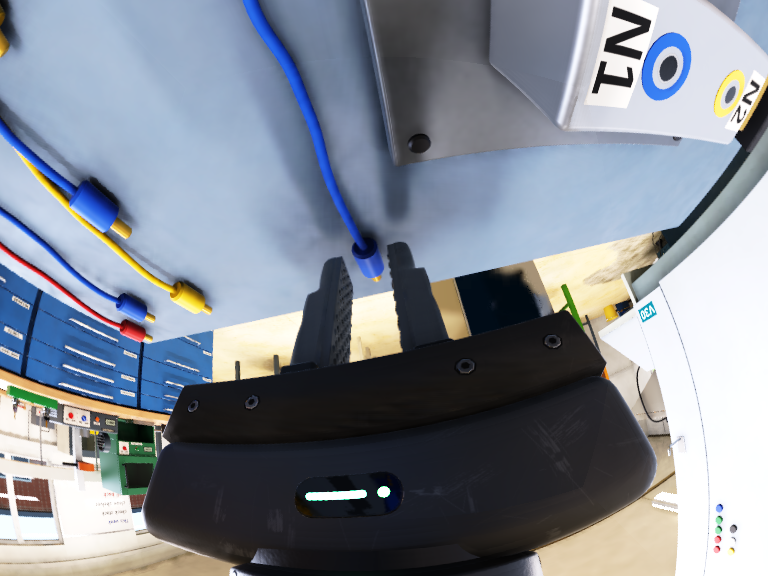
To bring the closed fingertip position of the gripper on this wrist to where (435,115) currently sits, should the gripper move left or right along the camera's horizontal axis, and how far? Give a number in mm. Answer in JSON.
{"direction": "right", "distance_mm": 24}

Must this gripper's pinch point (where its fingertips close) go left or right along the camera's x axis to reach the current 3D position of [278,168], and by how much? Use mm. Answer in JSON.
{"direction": "left", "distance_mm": 35}

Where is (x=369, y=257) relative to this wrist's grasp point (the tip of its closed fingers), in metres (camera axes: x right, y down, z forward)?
(0.000, -0.005, 0.000)

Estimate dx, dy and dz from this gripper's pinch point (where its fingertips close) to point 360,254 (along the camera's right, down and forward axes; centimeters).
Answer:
(-0.5, -0.6, 0.0)

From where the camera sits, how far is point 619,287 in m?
3.573

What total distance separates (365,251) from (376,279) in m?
0.033

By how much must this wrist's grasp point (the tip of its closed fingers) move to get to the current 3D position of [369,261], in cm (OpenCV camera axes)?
(0.0, -0.3, 0.3)

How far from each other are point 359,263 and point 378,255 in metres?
0.011

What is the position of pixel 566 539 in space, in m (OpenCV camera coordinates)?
(2.128, 2.933, 2.053)

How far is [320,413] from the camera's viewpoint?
0.057 meters

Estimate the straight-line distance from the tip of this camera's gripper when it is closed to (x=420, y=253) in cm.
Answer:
4.4

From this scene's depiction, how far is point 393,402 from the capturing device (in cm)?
5.6

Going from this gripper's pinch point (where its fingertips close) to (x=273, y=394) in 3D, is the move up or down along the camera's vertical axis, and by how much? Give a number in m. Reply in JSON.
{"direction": "down", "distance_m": 0.037}

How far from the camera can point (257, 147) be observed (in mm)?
95

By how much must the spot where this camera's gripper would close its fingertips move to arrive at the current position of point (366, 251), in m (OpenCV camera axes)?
(-0.001, -0.008, 0.000)

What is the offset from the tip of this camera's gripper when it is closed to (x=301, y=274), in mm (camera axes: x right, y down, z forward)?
(-44, 3, 28)

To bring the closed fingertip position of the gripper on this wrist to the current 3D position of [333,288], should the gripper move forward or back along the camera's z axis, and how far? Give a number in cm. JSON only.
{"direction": "back", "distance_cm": 2.9}

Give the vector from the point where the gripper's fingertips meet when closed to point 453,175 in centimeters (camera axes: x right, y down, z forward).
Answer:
(4.0, -4.1, -2.6)

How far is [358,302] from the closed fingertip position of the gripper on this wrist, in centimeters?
220.3

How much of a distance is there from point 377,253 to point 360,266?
0.043 feet
